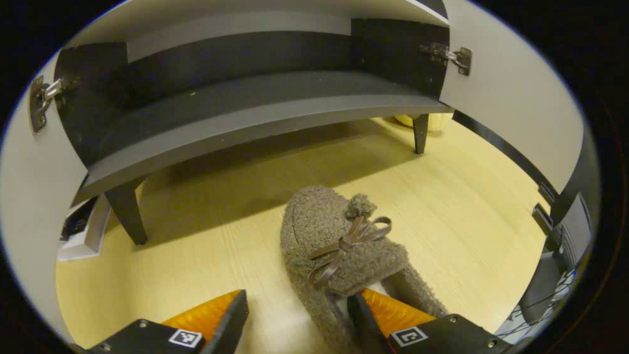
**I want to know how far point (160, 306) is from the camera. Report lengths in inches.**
4.6

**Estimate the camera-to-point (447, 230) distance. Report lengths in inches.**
8.2

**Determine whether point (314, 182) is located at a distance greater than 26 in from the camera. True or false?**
false

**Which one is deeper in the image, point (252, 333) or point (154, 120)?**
point (154, 120)

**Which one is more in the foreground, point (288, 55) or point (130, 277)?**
point (130, 277)

